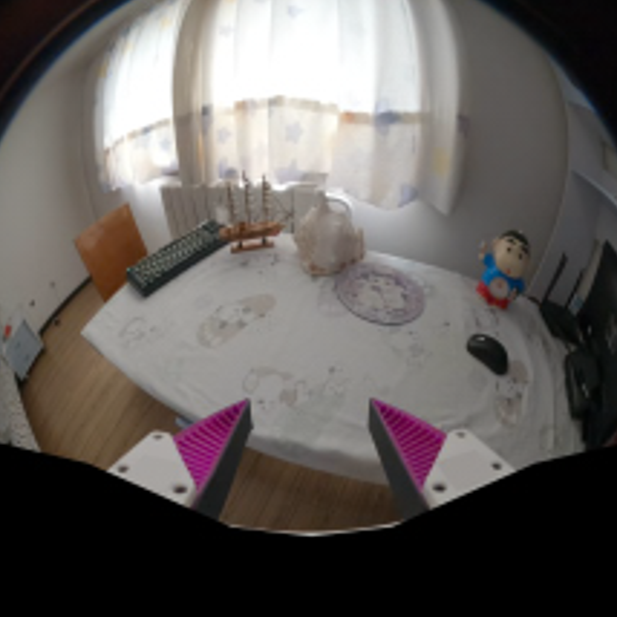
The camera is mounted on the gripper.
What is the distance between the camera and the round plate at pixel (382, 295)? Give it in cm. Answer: Roughly 59.6 cm.
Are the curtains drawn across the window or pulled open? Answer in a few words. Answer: Drawn across the window
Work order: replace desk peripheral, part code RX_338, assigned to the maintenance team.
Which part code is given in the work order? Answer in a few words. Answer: RX_338
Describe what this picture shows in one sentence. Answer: A gripper with two pink-ribbed fingers faces a cloth-covered table holding several household items in a bright room.
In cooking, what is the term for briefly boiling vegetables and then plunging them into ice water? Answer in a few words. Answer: Blanching
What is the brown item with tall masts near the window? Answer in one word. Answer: Ship
